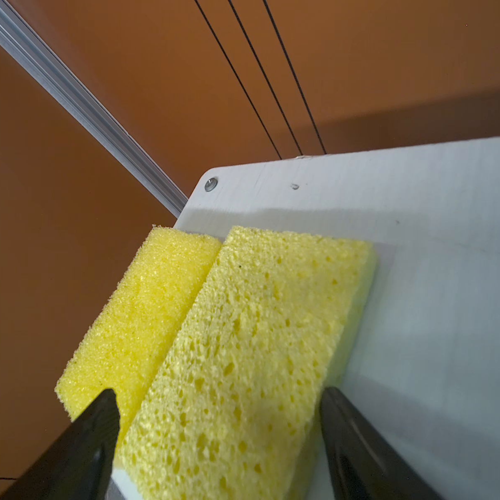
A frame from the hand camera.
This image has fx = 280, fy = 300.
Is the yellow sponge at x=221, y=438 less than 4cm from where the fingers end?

Yes

